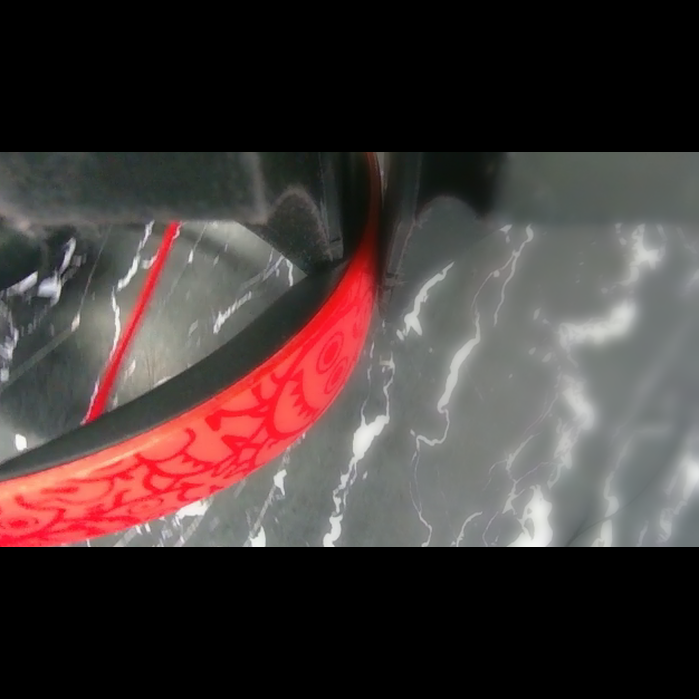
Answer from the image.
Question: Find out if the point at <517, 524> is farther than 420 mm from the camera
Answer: No

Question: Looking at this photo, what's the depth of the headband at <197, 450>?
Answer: 85 mm

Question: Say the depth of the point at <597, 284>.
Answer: 319 mm

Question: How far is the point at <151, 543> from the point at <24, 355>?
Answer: 108 mm

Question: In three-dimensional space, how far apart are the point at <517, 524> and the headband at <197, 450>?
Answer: 260 mm

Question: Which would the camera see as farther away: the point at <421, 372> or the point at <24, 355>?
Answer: The point at <421, 372>

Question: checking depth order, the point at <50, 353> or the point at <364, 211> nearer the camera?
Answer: The point at <364, 211>

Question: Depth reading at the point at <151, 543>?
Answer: 237 mm

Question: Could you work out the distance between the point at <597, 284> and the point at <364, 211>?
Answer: 269 mm

